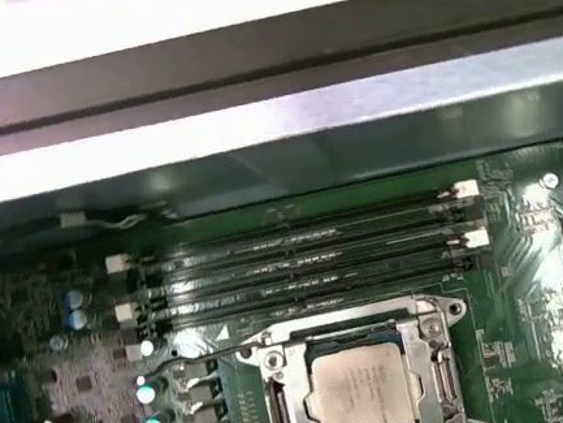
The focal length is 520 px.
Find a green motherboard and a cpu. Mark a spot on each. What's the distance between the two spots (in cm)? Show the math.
Green motherboard: at (555, 306), depth ≈ 22.7 cm
Cpu: at (359, 388), depth ≈ 21.9 cm
Difference in the image plane ≈ 9.3 cm
Depth difference = 22.7 − 21.9 = 0.8 cm
Distance = √(difference in the image plane² + depth difference²) = √(9.3² + 0.8²) = 9.3 cm
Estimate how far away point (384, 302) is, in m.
0.225
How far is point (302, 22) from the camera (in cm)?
7.7
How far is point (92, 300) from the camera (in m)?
0.228
